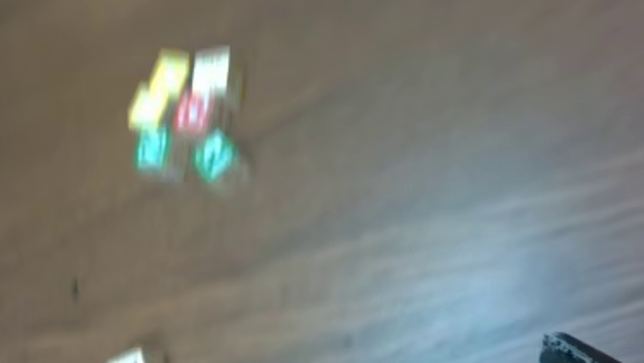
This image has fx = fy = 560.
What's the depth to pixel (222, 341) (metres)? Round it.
approximately 0.38 m
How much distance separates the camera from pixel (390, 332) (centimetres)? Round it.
approximately 35 cm
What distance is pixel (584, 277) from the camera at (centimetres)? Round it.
approximately 33 cm
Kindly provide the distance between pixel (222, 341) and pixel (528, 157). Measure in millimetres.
approximately 231 mm
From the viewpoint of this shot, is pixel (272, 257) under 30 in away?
yes
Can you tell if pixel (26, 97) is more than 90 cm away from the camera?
no
